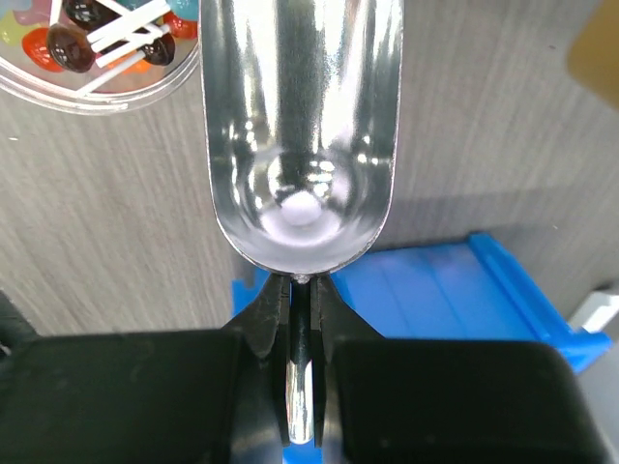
Operator: For point <368, 232> and point <109, 109>, which is farther from the camera?
Robot: point <109, 109>
Operator: Depth estimate for point <509, 103>, please. (in cm)
Robot: around 23.2 cm
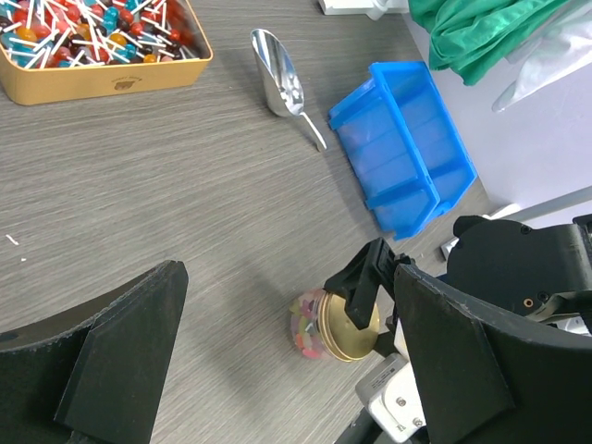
Operator: For point <4, 151> and point <242, 140>, which is farther from the camera?
Robot: point <242, 140>
Operator: Depth estimate for point <314, 405>, please. (in cm)
Robot: around 40.7 cm
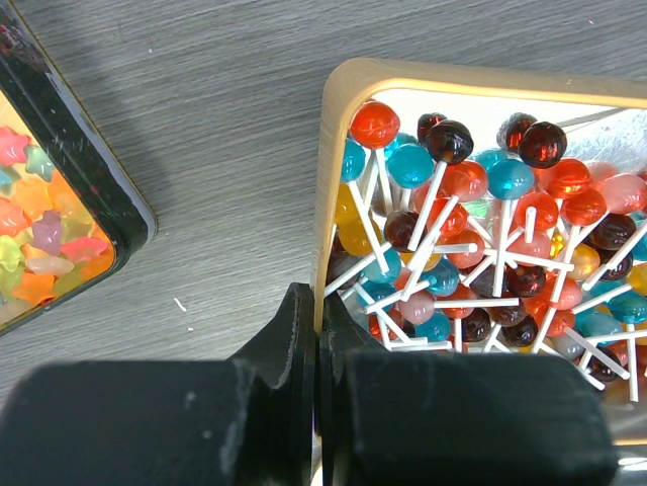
Operator: For point <346, 190> and point <272, 16>, which is farther from the camera?
Robot: point <272, 16>
Operator: Depth estimate for point <31, 122>, please. (in cm)
Robot: around 16.7 cm
